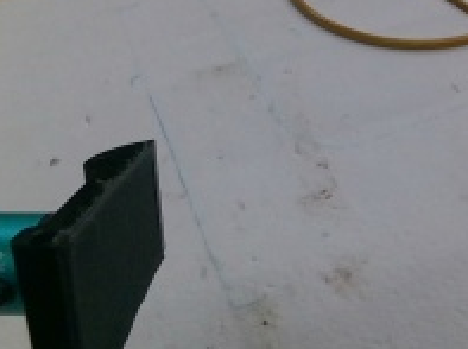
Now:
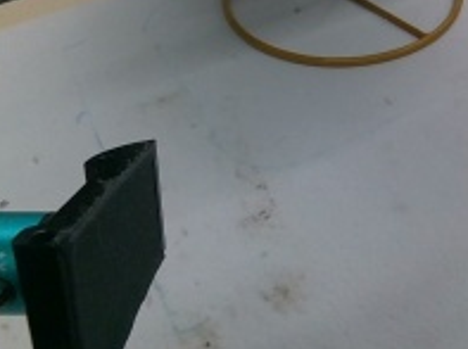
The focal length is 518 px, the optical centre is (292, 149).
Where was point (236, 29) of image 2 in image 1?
[296, 3]
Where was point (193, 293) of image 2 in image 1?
[250, 268]
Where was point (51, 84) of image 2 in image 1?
[104, 44]
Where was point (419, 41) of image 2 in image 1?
out of view
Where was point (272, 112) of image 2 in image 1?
[333, 90]
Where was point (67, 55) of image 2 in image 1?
[121, 17]
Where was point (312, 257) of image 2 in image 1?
[375, 242]
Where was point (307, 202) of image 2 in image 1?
[371, 185]
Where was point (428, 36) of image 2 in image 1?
out of view
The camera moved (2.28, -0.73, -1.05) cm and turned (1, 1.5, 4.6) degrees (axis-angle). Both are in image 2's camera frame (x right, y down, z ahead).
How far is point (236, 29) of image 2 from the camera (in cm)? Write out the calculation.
Match in image 1: (296, 3)
Lens distortion: small
Without the rotation = (296, 3) rotated by (-1, -1.5, -4.6) degrees = (271, 13)
Parallax in x = 271 - 236 = 35 px
Pixels from centre = 271 - 292 = -21 px
Depth = (focal length * move right - pixels from centre * move ahead) / parallax = (518 * 2.28 - (-21) * (-1.05)) / 35 = (1181.04 - 22.05) / 35 = 1158.99 / 35 = 33.1 cm
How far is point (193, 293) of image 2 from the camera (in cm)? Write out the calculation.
Match in image 1: (250, 268)
Lens distortion: small
Without the rotation = (250, 268) rotated by (-1, -1.5, -4.6) degrees = (246, 281)
Parallax in x = 246 - 193 = 53 px
Pixels from centre = 246 - 292 = -46 px
Depth = (focal length * move right - pixels from centre * move ahead) / parallax = (518 * 2.28 - (-46) * (-1.05)) / 53 = (1181.04 - 48.3) / 53 = 1132.74 / 53 = 21.4 cm
